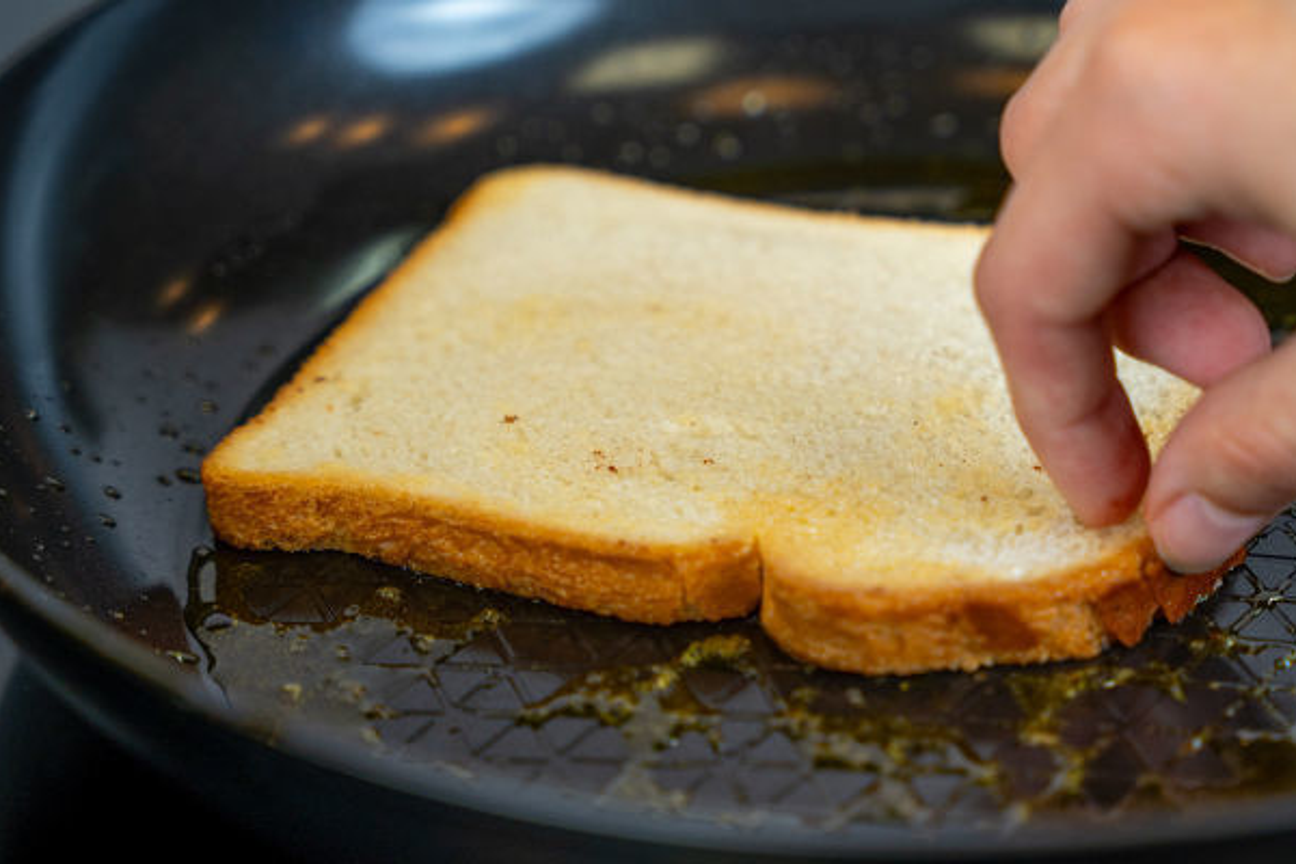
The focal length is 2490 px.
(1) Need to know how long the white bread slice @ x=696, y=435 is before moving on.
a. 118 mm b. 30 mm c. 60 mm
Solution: a
